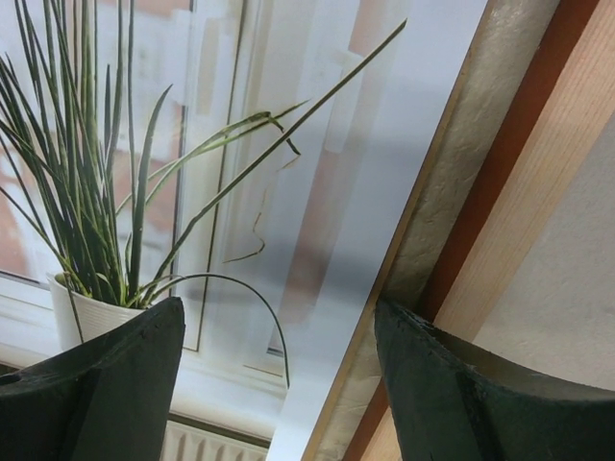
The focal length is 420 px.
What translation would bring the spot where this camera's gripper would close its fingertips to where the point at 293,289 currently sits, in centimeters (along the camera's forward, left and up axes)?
(0.9, -0.5, 0.6)

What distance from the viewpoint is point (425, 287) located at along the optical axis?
150 millimetres

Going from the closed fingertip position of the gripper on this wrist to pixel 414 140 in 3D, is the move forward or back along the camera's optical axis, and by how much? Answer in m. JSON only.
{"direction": "back", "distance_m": 0.025}

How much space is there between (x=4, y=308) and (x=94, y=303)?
62 millimetres

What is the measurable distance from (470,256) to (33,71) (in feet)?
0.484

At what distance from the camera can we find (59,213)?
0.146 metres

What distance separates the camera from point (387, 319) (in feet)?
0.430

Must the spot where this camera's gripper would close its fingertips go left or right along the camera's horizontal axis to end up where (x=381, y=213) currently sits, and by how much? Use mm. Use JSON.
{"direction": "right", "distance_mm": 34}

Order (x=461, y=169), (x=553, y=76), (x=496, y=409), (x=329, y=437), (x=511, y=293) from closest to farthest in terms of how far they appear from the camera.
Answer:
(x=496, y=409)
(x=553, y=76)
(x=461, y=169)
(x=511, y=293)
(x=329, y=437)

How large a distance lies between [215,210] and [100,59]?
58mm

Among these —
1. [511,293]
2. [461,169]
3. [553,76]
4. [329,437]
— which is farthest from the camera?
[329,437]

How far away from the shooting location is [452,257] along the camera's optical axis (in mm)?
137

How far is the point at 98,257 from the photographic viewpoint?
15.4 cm

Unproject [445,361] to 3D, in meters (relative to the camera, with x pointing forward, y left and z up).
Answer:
(0.088, -0.029, -0.027)

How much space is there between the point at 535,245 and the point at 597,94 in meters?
0.049

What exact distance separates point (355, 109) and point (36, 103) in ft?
0.333

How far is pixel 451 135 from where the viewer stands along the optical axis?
12.1 cm

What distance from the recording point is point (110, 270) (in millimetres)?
157

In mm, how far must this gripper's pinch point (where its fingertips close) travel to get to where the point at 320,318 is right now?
23

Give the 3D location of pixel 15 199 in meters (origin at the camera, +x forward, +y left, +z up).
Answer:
(0.152, 0.111, 0.012)

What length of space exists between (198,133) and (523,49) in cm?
9.3

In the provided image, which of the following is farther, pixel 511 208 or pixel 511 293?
pixel 511 293

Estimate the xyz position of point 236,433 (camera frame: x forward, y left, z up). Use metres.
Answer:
(0.212, 0.037, -0.105)

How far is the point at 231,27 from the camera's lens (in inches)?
4.47

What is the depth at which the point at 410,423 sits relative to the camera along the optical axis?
4.27 inches

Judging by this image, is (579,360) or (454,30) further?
(579,360)

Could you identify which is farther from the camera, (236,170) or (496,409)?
(236,170)
